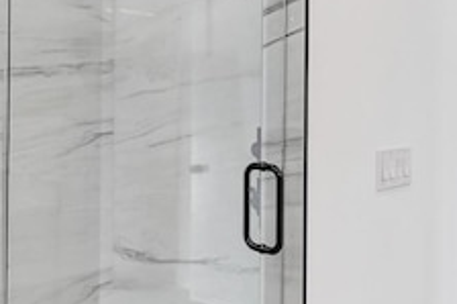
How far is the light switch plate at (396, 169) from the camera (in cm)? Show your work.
Endpoints: (393, 148), (393, 189)
Real span ≈ 12.8 cm
Apparent span = 189 - 148 = 41 px
Focal length ≈ 600 px
Distance = focal length × real span / apparent span = 600 × 12.8 / 41 = 187.3 cm
